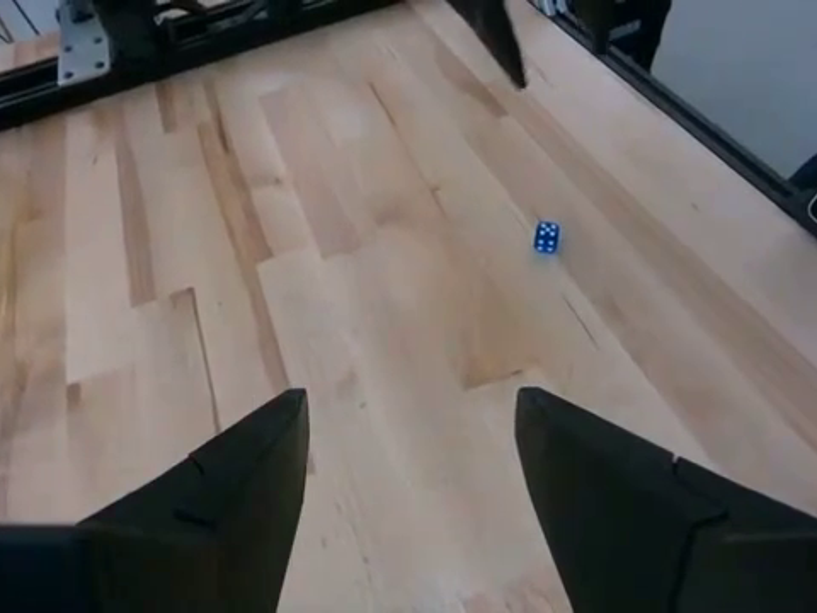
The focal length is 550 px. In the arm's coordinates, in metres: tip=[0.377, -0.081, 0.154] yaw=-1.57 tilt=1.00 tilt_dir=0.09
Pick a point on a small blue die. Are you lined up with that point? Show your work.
Small blue die: at (548, 230)
Where the gripper would land if it went straight down: (444, 580)
Error right in the image: about 0.079 m
Error up in the image: about 0.191 m
Image right, in the arm's axes = (cos(yaw), sin(yaw)) = (cos(-1.57), sin(-1.57)) = (0.001, -1.000)
Image up, in the arm's axes = (-sin(yaw), cos(yaw)) = (1.000, 0.001)
Move = error right * image right + error up * image up = 0.079 * (0.001, -1.000) + 0.191 * (1.000, 0.001) = (0.191, -0.079) m
New position = tip + move = (0.377, -0.081) + (0.191, -0.079) = (0.568, -0.160) m
Length of the move = sqrt(0.191^2 + (-0.079)^2) = 0.207 m
Lined up (within 0.02 m)? 0.207 >= 0.02, so no
